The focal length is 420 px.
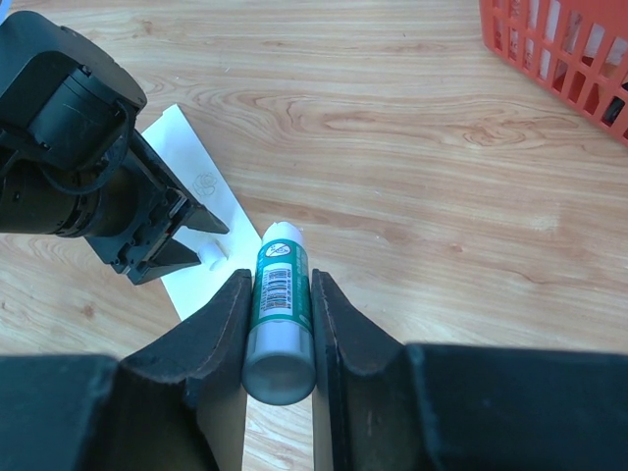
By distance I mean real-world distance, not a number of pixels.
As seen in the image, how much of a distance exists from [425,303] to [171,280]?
24.1cm

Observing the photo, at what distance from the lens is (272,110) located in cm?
42.7

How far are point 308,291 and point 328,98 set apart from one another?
0.316m

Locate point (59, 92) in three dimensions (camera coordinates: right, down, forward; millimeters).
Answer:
(-121, -68, 189)

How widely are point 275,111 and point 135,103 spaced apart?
0.760 feet

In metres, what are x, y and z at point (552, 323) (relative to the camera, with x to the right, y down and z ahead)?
(0.173, 0.064, 0.319)

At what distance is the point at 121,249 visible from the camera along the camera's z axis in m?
0.303

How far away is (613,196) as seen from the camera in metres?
0.328

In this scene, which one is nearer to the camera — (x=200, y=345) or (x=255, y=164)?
(x=200, y=345)

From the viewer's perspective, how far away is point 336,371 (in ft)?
0.234

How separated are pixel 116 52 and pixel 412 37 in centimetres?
36.5

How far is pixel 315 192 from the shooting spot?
0.394 m

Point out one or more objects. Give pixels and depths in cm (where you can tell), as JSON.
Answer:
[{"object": "green-labelled glue stick", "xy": [280, 294], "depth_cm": 12.4}, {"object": "envelope", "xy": [196, 191]}]

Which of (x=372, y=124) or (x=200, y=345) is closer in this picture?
(x=200, y=345)

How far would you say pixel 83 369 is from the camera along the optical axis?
0.033m

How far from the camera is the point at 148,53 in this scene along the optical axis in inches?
19.53

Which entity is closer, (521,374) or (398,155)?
(521,374)

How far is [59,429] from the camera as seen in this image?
0.030 meters
